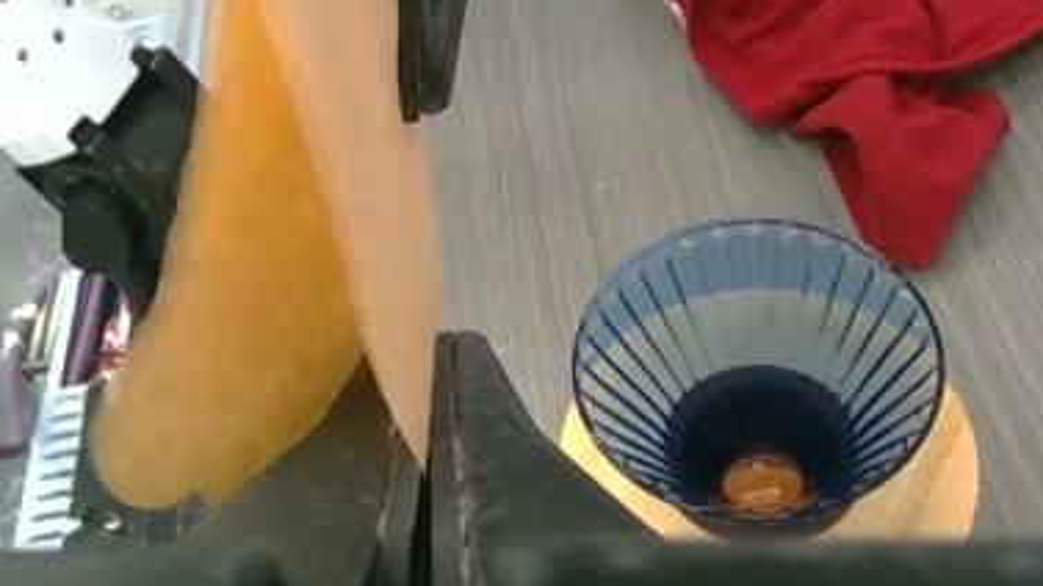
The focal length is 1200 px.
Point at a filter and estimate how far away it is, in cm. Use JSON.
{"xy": [753, 352], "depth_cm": 36.4}
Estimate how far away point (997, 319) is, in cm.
51.9
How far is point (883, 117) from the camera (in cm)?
54.6
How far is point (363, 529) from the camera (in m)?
0.082
